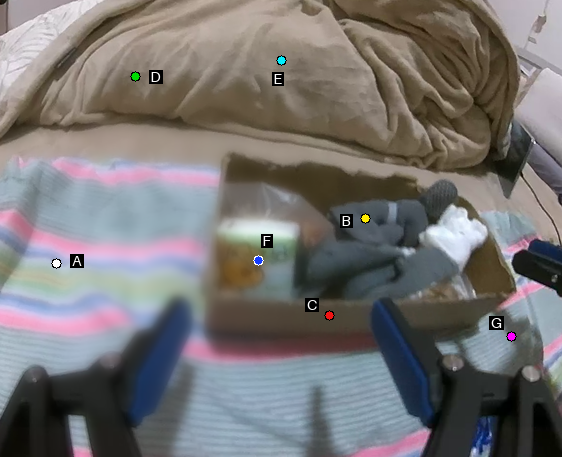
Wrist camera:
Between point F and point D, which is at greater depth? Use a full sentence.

Comparing how far point F and point D are from the camera, the farther is point D.

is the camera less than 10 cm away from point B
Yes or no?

no

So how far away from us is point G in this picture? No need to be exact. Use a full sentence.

The distance between the lens and point G is 23 cm.

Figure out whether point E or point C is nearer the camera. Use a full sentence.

From the camera's viewpoint, the closer of point C and point E is point C.

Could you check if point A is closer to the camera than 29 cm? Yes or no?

yes

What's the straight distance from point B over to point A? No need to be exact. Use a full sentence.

In the real scene, point B and point A are separated by 27 cm, point to point.

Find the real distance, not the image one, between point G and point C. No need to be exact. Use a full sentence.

Taking depth into account, point G and point C are 24 cm apart.

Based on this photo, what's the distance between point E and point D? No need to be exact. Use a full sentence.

Taking depth into account, point E and point D are 22 cm apart.

